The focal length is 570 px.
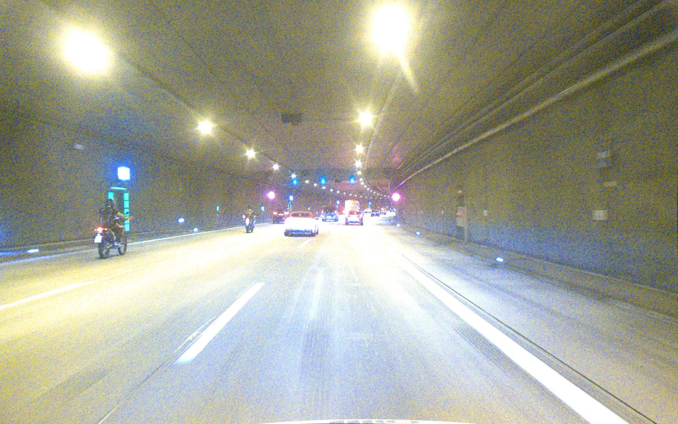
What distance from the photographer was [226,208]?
49.4 meters

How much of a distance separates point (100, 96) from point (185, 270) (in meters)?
6.97

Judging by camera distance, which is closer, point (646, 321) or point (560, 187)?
point (646, 321)

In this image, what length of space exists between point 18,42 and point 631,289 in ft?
43.4

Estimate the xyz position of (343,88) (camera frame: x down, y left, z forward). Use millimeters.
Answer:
(-3557, 41, 17791)

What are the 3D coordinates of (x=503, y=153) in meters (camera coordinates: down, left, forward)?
(-1.83, -5.49, 19.75)

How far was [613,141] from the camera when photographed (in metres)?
11.8

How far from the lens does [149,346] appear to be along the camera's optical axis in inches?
252

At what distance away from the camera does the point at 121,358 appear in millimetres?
5759

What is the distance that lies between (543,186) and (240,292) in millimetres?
9404

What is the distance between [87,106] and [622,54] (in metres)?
16.5

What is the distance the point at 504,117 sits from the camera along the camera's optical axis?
61.6 feet

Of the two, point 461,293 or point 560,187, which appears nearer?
point 461,293

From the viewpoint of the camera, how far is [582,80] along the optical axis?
12.5 m

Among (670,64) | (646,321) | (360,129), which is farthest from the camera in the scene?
(360,129)

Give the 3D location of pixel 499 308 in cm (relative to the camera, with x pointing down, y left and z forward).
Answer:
(154, -251, 922)

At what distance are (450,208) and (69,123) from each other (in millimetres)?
18293

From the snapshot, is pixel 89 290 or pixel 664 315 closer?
pixel 664 315

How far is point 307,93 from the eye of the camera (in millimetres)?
18337

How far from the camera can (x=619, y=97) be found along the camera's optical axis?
11.5 metres

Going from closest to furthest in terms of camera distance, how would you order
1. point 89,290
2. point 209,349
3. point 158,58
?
point 209,349
point 89,290
point 158,58

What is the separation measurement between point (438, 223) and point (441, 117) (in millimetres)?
11176

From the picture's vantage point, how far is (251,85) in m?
16.8
